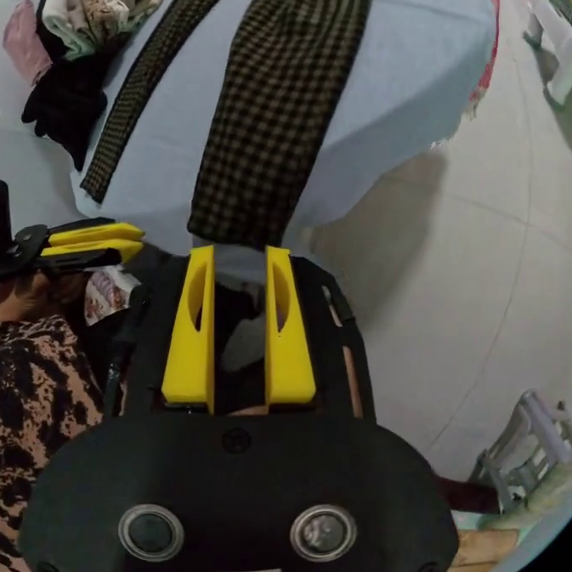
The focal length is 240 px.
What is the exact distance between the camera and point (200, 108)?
15.24 inches

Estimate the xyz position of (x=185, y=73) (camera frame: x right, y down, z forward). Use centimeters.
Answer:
(-21.4, -49.9, 38.1)

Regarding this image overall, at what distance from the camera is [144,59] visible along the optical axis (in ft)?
1.32

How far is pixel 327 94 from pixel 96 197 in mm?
689

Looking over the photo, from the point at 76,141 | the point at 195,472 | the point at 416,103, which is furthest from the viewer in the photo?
the point at 76,141

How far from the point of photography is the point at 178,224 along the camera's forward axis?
18.11 inches

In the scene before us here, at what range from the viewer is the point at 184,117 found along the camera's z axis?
401 millimetres

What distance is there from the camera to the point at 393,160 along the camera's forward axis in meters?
0.35

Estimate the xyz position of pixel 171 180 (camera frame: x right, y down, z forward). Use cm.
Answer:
(-24.4, -22.7, 43.9)

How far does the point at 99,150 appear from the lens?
1.674ft

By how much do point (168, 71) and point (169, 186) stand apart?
0.33 metres

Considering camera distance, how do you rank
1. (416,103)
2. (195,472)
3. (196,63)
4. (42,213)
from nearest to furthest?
(195,472), (416,103), (196,63), (42,213)

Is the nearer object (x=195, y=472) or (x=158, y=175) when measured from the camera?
(x=195, y=472)

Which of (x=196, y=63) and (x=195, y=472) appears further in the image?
(x=196, y=63)

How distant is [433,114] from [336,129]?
0.573ft

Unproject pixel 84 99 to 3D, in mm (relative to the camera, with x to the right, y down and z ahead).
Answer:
(-651, -622, 439)

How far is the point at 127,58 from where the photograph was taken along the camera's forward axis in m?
0.46

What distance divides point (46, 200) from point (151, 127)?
104.2cm

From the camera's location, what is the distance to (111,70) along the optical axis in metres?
0.49

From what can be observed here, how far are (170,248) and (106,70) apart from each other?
876mm

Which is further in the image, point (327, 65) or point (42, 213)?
point (42, 213)

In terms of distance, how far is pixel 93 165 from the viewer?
0.53 meters

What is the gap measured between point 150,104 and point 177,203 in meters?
0.30
